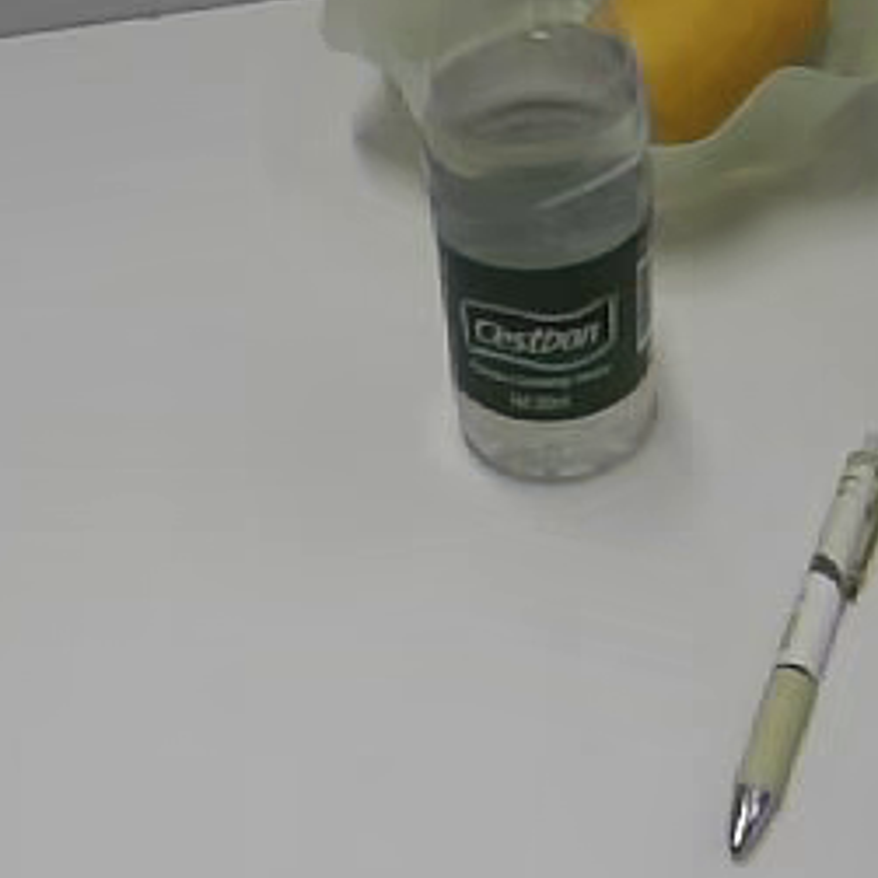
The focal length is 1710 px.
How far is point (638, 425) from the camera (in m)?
0.489
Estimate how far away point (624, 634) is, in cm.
44.6
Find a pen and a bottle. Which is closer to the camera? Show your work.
Pen: pixel (862, 498), depth: about 46.4 cm
Bottle: pixel (533, 106), depth: about 40.8 cm
Compare the depths: 40.8 < 46.4
Answer: bottle
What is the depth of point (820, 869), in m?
0.394
